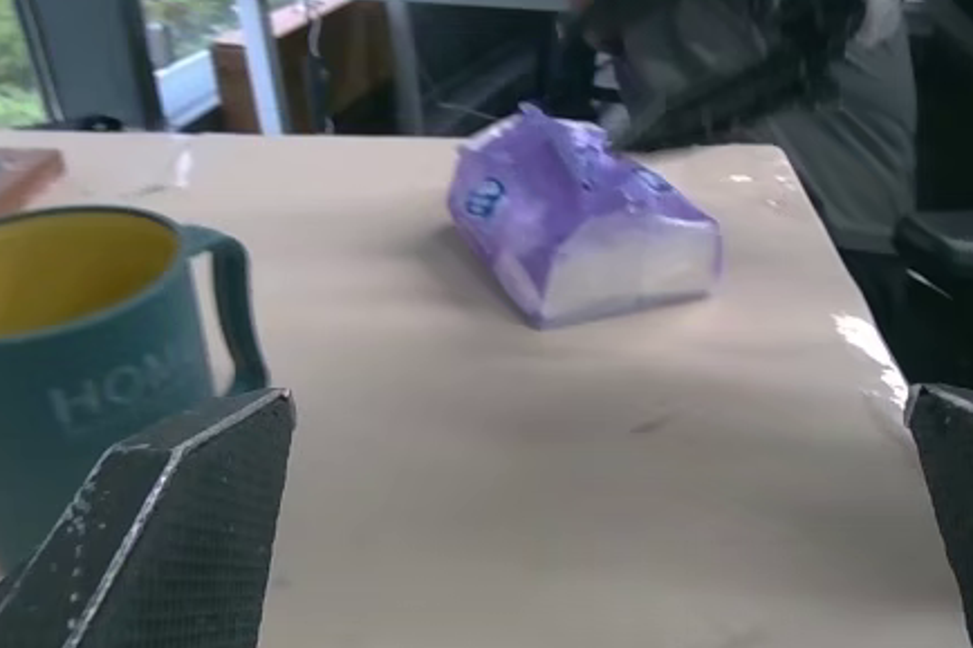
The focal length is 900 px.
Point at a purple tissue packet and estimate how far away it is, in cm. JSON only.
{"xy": [581, 241], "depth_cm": 36.4}
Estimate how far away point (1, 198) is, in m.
0.48
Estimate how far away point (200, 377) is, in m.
0.26
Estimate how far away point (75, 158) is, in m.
0.55
